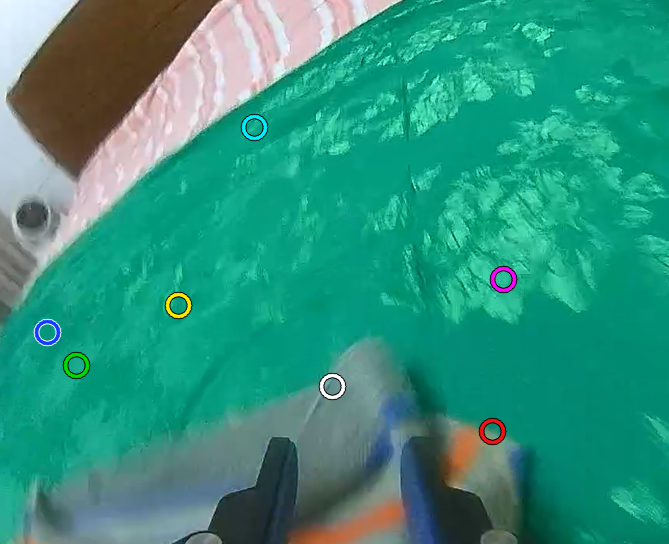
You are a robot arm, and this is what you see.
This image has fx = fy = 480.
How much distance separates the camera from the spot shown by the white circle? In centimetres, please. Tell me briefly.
22.4 cm.

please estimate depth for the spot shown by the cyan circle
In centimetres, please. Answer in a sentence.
Its depth is about 65.8 cm.

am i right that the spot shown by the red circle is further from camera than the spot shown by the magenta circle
no

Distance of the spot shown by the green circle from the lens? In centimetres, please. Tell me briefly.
Approximately 49.3 cm.

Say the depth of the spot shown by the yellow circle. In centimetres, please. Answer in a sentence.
It's 41.7 cm away.

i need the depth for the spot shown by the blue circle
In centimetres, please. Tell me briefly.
Maybe 67.6 cm.

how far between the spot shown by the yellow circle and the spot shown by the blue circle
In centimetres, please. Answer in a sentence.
It's about 41.9 cm.

